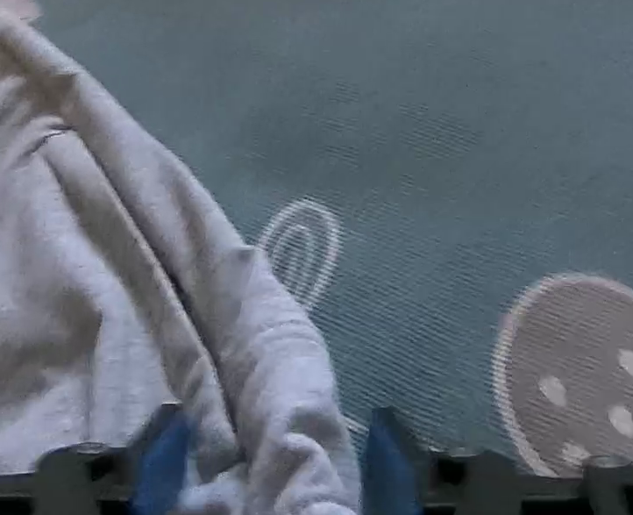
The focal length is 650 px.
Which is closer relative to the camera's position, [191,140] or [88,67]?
[191,140]

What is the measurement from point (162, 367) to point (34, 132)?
0.130 metres

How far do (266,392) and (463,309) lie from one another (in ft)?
0.170

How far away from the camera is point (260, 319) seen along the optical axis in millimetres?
156

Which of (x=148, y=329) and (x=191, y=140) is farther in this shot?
(x=191, y=140)

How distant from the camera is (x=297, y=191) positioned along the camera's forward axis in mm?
189

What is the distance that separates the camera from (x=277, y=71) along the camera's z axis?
0.702ft

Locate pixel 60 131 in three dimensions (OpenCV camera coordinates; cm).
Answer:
(-9.8, -4.9, 23.5)

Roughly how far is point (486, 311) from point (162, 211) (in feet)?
0.304

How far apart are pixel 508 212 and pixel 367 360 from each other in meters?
0.053

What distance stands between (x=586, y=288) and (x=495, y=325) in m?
0.025

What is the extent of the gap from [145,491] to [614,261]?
12.0 centimetres

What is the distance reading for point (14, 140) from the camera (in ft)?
0.790

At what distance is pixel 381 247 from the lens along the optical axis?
171 millimetres

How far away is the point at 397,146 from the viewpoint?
18.5 cm

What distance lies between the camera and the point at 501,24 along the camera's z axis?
0.640 feet

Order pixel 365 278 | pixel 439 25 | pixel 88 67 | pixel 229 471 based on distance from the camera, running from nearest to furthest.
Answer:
pixel 229 471, pixel 365 278, pixel 439 25, pixel 88 67

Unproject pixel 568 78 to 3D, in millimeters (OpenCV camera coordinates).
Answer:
(75, -53, 179)

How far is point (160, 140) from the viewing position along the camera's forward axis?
8.42 inches

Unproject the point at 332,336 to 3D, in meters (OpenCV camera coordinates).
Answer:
(0.004, 0.020, 0.164)

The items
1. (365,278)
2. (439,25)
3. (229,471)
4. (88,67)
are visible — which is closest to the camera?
(229,471)

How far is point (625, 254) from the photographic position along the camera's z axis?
0.150 metres

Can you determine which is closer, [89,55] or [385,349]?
[385,349]
